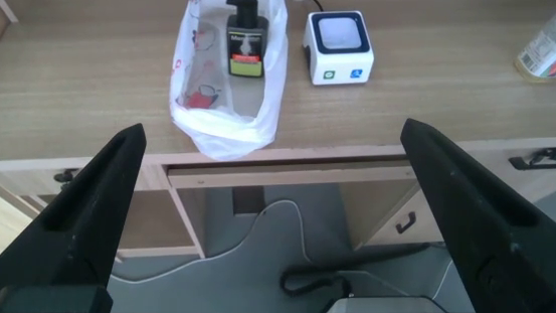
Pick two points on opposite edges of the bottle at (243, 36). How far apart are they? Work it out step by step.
Real size ≈ 6.1 cm
Endpoints: (226, 36), (266, 36)
Size in pixels = 266 - 226 = 40 px
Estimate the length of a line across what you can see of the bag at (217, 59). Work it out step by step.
Real size ≈ 16.1 cm
Endpoints: (174, 55), (285, 67)
Size in pixels = √((285 - 174)² + (67 - 55)²) = 112 px
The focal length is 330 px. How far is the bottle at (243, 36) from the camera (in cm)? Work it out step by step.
Distance from the camera = focal length · real size / size in pixels = 330 · 6.1 / 40 = 50.3 cm
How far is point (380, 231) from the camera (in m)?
0.902
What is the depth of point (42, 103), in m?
0.546
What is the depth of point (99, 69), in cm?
58.9
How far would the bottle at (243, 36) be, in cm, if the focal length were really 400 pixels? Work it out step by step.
Distance from the camera = focal length · real size / size in pixels = 400 · 6.1 / 40 = 61.0 cm
